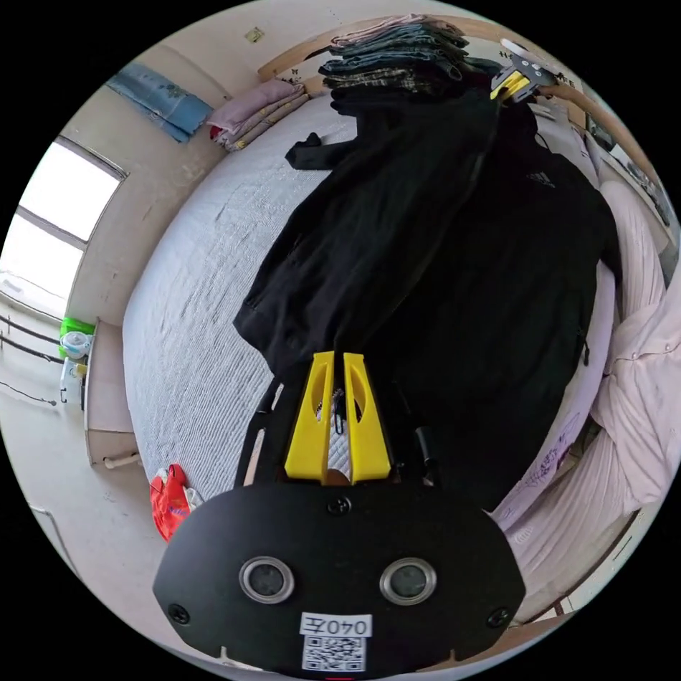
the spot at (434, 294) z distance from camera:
24.6 centimetres
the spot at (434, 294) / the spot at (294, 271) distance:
24.1 centimetres
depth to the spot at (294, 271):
35.1 centimetres
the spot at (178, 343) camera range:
55.4 centimetres
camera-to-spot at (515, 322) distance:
19.6 centimetres
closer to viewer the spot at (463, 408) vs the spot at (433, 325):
the spot at (463, 408)
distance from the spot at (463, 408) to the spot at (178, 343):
78.2 centimetres
